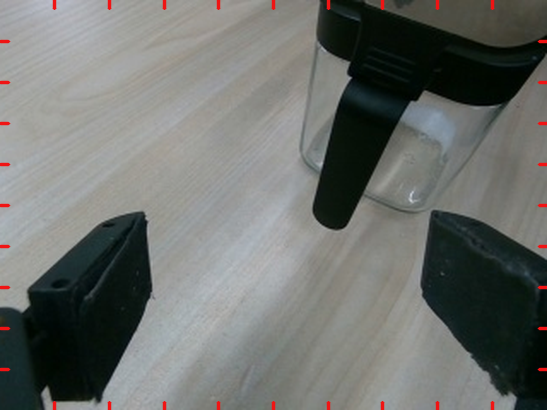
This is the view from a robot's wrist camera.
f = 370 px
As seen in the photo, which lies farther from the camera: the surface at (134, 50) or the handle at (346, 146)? The surface at (134, 50).
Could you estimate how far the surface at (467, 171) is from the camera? About 19.9 cm.
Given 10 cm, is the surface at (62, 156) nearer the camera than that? No.
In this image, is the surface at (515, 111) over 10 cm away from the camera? Yes.
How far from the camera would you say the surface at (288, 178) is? About 18.7 cm.
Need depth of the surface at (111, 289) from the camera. About 7.3 cm.
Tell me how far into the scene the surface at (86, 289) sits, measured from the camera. About 6.5 cm.
